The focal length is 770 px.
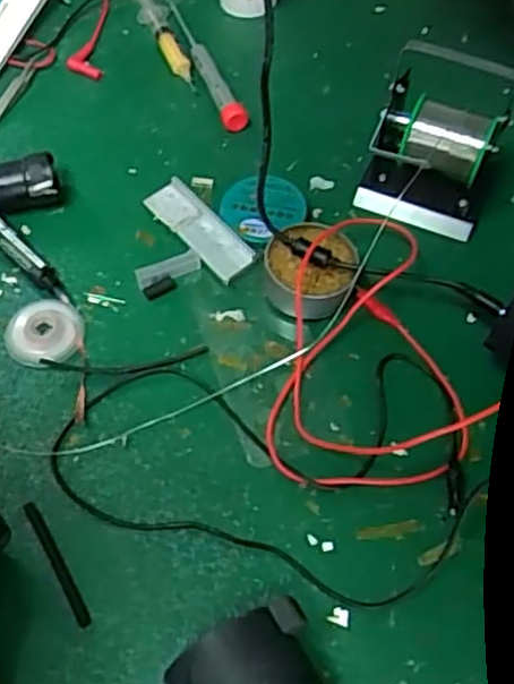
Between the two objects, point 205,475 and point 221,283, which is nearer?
point 205,475

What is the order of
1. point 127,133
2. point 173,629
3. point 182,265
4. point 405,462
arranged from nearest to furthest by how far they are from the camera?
point 173,629
point 405,462
point 182,265
point 127,133

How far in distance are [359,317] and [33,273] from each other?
23.4cm

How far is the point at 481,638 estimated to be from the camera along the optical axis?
0.441m

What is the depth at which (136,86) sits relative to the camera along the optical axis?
663mm

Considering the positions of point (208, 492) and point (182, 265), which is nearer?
point (208, 492)

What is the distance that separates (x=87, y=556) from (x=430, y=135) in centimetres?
36.7

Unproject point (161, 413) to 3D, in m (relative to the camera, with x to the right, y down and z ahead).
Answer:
(-0.063, 0.047, 0.507)

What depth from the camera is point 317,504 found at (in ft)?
1.564

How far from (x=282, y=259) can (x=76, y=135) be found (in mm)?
225

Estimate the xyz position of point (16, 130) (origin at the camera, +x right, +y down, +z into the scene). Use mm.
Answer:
(-202, -178, 633)

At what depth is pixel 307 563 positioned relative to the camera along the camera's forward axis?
1.506ft

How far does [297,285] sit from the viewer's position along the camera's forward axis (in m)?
0.525

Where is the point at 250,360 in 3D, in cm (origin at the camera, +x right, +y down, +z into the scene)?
(-0.4, 1.2, 52.3)

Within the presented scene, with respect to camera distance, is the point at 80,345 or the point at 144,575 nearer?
the point at 144,575

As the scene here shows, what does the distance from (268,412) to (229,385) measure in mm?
33

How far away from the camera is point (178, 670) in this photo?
375mm

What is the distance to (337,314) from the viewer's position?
0.535 m

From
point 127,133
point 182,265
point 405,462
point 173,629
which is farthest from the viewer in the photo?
point 127,133

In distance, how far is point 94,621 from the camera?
44.6cm

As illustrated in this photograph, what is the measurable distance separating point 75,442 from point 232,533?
0.379 feet

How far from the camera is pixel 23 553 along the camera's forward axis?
1.487 ft

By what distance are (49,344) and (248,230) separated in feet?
0.545
